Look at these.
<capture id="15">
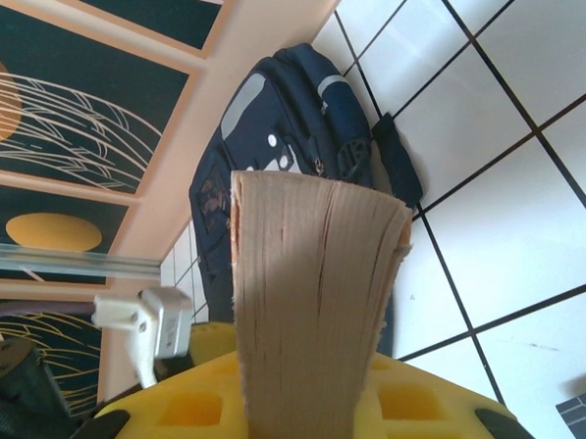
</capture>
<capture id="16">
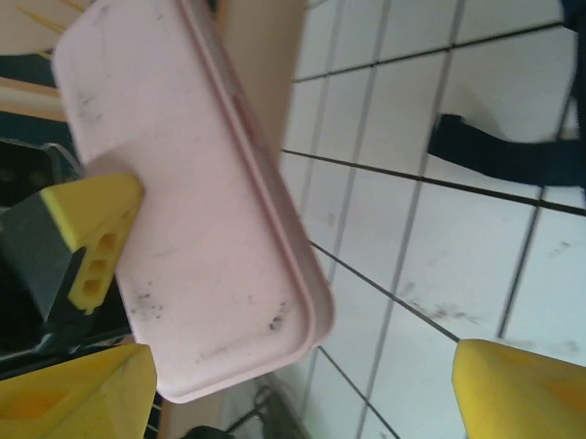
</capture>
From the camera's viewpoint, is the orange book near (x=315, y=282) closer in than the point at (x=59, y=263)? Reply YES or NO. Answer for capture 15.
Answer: YES
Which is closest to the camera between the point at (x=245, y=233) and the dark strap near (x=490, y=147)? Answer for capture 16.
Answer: point at (x=245, y=233)
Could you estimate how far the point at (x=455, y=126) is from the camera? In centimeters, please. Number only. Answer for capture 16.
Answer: 25.7
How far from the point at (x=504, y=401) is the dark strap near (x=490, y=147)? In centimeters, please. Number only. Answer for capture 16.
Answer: 20.7
